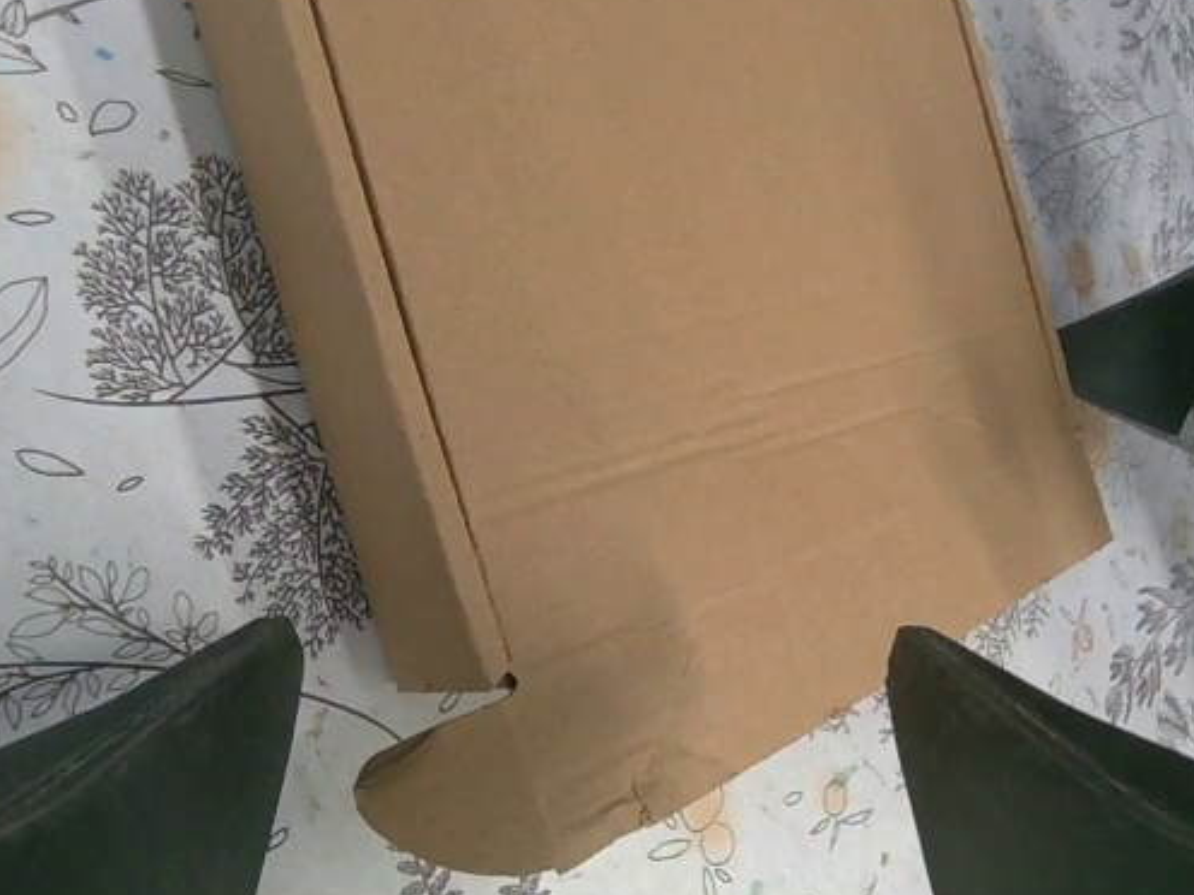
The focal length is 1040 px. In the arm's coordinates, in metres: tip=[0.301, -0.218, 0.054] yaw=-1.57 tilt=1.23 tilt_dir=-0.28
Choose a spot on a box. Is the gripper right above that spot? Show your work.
Box: pixel (619, 140)
Going straight down, the gripper lands at: (544, 652)
Error right in the picture ≈ 0.011 m
Error up in the picture ≈ 0.092 m
Picture right, in the arm's axes = (cos(yaw), sin(yaw)) = (cos(-1.57), sin(-1.57)) = (0.001, -1.000)
Picture up, in the arm's axes = (-sin(yaw), cos(yaw)) = (1.000, 0.001)
Move = error right * picture right + error up * picture up = 0.011 * (0.001, -1.000) + 0.092 * (1.000, 0.001) = (0.092, -0.011) m
Goal = tip + move = (0.301, -0.218) + (0.092, -0.011) = (0.393, -0.229) m
Length of the move = sqrt(0.092^2 + (-0.011)^2) = 0.093 m
Lined up (within 0.02 m)? 0.093 >= 0.02, so no
